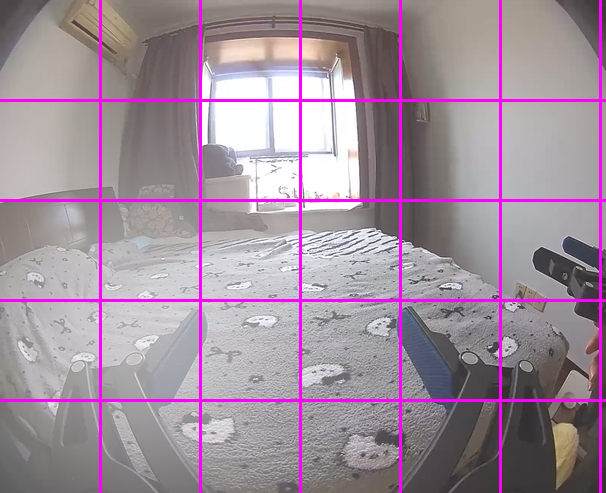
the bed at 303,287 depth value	0.76 m.
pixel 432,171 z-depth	1.73 m.
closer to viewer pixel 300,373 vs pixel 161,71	Pixel 300,373.
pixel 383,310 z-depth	0.60 m.
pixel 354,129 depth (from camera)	1.90 m.
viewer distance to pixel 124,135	1.38 m.
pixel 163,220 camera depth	1.53 m.
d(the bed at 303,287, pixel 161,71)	2.11 m.
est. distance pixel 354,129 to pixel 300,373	2.03 m.
